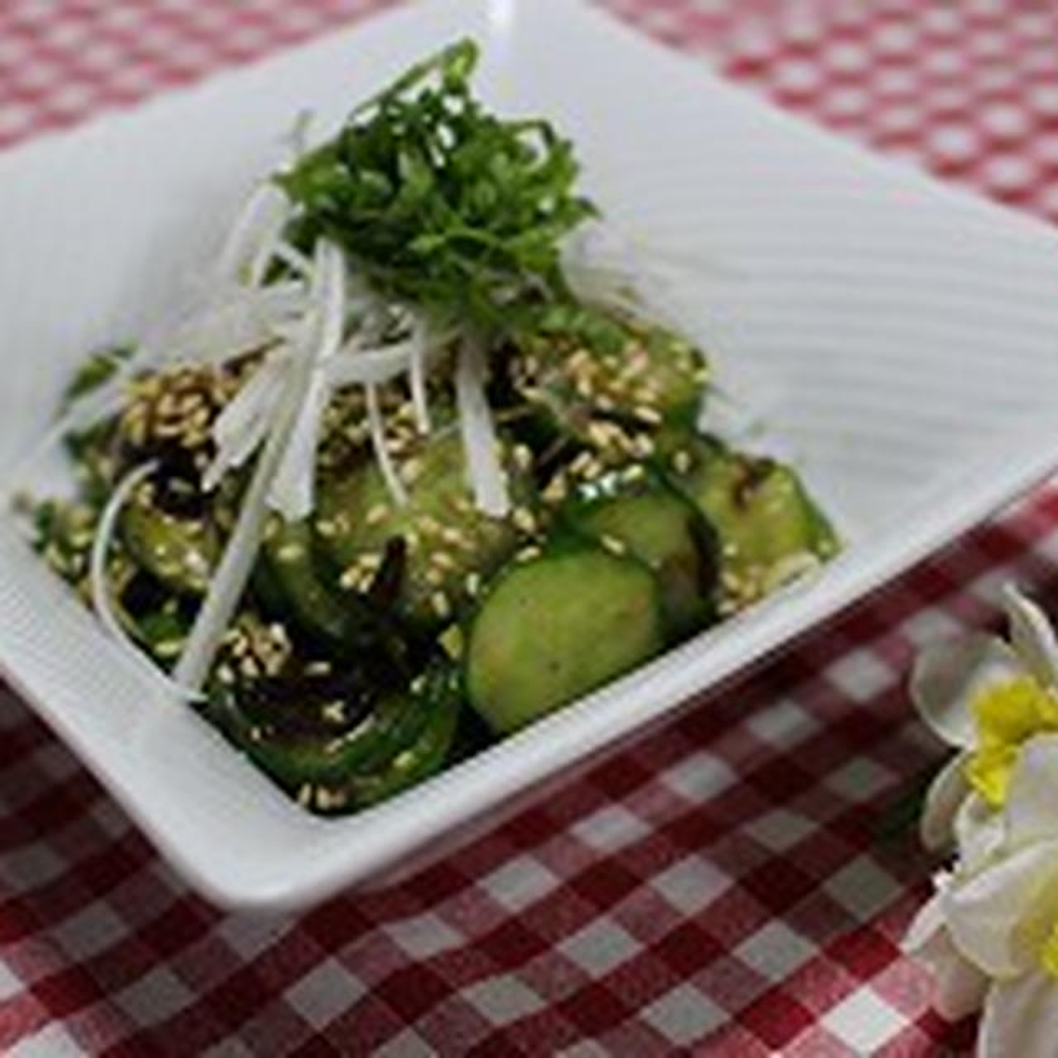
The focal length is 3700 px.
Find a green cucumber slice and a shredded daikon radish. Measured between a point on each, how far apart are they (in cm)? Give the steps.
Green cucumber slice: at (422, 529), depth ≈ 51.7 cm
Shredded daikon radish: at (258, 488), depth ≈ 52.3 cm
Offset in the image plane ≈ 2.4 cm
Depth offset = 52.3 − 51.7 = 0.6 cm
Total distance = √(offset in the image plane² + depth offset²) = √(2.4² + 0.6²) = 2.5 cm
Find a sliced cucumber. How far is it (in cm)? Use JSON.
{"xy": [351, 743], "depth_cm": 49.7}
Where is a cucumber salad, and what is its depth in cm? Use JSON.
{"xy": [407, 457], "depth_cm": 52.6}
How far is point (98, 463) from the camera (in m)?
0.566
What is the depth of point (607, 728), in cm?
46.1
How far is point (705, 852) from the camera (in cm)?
51.5
